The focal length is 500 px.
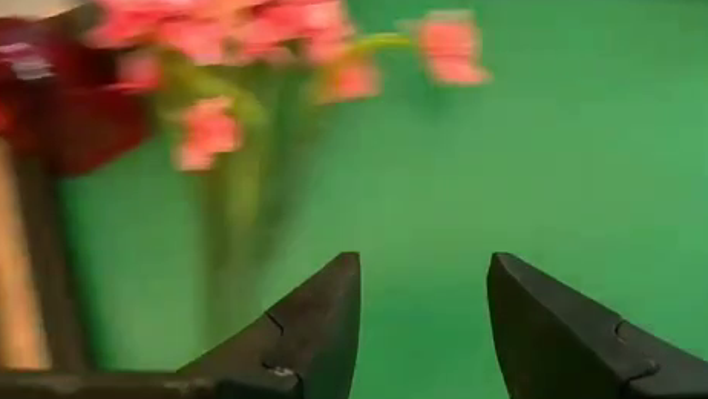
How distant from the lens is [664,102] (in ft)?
0.809

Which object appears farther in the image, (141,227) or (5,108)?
(141,227)

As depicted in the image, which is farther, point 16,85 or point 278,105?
point 278,105

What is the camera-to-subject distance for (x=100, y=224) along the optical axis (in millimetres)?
266

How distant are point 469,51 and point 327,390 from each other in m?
0.220

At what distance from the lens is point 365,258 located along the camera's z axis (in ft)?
0.827

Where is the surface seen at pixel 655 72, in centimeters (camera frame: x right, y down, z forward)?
(15.5, -6.5, 24.8)

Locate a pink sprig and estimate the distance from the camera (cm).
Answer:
(239,22), 25.5 cm

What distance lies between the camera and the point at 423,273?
9.78 inches

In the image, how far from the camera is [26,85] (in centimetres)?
21.2

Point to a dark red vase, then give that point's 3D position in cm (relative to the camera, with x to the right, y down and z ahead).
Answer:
[16,66], at (-14.0, -5.5, 20.5)

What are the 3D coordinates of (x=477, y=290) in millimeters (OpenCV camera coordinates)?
(61, 45, 245)

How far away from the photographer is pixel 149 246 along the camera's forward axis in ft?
0.861

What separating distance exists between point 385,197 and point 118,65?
15.1cm

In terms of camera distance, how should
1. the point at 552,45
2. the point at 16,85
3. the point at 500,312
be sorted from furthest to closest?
the point at 552,45, the point at 16,85, the point at 500,312

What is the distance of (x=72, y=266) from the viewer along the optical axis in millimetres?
265

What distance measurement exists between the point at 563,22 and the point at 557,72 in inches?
1.10

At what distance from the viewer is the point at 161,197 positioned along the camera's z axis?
26.5 cm

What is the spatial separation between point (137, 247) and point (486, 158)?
188 millimetres
